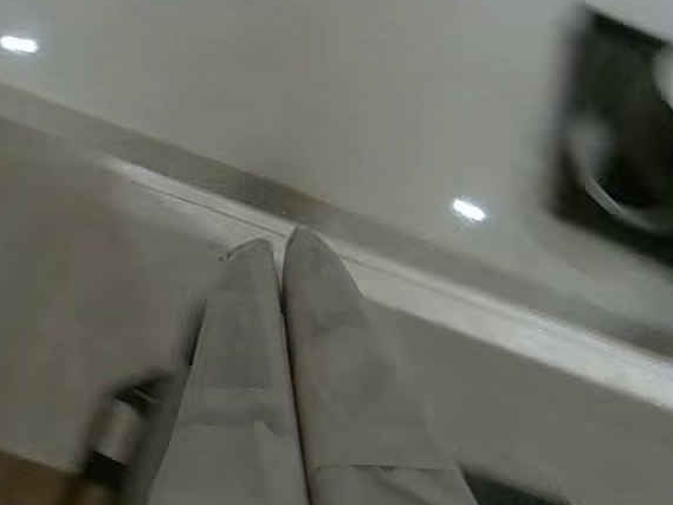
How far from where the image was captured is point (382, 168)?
0.587 metres

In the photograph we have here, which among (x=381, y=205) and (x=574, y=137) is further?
(x=574, y=137)

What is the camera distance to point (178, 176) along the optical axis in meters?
0.540

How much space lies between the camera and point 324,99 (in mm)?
605

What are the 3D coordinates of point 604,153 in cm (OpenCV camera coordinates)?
(19.6, -7.2, 61.7)

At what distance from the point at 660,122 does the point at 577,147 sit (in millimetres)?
89

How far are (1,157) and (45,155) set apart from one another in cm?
3.5

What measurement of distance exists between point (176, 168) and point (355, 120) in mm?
147

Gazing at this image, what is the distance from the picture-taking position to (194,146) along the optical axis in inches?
21.15

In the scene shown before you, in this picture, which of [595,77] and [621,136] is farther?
[595,77]

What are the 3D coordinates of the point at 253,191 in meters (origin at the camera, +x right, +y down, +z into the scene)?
(-0.059, -0.043, 0.546)

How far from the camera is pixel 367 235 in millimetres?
560

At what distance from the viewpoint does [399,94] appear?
0.636 m

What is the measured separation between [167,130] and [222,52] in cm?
9.4

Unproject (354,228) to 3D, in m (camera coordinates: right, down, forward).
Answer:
(0.011, -0.016, 0.559)

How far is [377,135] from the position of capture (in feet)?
1.982

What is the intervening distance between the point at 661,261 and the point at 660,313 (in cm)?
4.7

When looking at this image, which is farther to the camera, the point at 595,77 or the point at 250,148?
the point at 595,77

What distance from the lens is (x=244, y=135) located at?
55.9 cm

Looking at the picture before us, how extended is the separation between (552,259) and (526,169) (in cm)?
8.2

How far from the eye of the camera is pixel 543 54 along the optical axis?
0.723 meters
